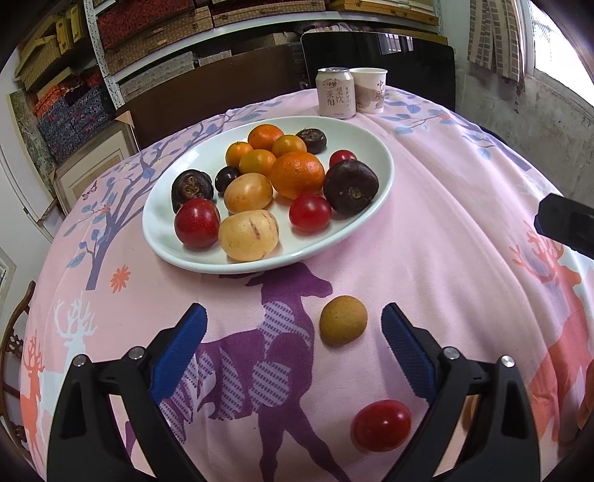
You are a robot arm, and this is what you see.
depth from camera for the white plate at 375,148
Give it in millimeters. Around 207mm.
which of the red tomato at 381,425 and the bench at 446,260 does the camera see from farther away The bench.
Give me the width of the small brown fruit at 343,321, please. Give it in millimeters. Around 29mm.
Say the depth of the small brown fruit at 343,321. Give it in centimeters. Around 11.6cm.
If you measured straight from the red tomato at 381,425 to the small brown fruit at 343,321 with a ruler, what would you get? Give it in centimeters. Around 6.1cm.
